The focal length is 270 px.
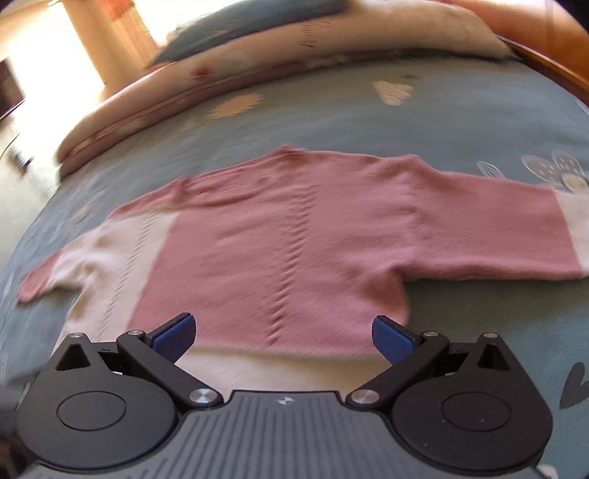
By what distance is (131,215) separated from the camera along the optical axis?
1.304 feet

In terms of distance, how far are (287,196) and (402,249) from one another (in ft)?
0.480

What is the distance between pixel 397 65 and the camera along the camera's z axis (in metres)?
0.513

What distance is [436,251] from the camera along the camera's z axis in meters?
0.188

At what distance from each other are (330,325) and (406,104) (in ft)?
1.262

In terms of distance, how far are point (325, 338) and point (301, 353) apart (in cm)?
2.0

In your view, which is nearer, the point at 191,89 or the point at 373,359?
the point at 373,359

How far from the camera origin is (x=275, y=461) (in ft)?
0.125

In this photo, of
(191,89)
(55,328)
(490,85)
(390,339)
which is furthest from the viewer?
(191,89)

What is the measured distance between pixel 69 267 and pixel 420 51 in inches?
37.71

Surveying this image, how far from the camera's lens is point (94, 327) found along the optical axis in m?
0.273

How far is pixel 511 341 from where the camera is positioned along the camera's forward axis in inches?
5.38

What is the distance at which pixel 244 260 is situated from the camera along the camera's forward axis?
262 millimetres

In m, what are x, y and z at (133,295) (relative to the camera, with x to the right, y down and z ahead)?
(-0.178, 0.050, 0.286)

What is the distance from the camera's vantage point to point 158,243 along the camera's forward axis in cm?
33.3

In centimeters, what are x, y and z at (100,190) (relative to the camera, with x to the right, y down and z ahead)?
(-48.1, -16.1, 58.4)

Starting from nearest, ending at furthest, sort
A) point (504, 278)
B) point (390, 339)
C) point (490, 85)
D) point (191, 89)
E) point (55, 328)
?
point (390, 339) < point (504, 278) < point (55, 328) < point (490, 85) < point (191, 89)

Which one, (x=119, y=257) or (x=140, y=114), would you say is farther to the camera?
(x=140, y=114)

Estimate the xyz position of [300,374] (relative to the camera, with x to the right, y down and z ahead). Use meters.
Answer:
(0.010, 0.083, 0.174)

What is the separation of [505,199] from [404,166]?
0.115 m

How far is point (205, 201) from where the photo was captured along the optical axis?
0.353 m

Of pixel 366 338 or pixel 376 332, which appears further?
pixel 366 338
